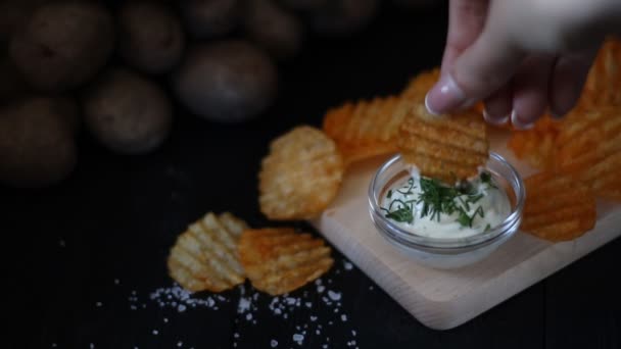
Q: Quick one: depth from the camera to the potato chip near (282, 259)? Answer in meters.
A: About 0.609m from the camera.
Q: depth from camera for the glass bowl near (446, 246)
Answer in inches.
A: Estimated at 22.1in.
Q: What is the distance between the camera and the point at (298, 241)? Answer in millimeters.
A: Somewhere near 628mm.
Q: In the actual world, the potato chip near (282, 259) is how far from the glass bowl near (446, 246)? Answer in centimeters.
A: Around 9.9cm.
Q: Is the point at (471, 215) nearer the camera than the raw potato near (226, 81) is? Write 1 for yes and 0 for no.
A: 1
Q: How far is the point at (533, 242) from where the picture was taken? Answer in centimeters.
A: That's 59.8cm.
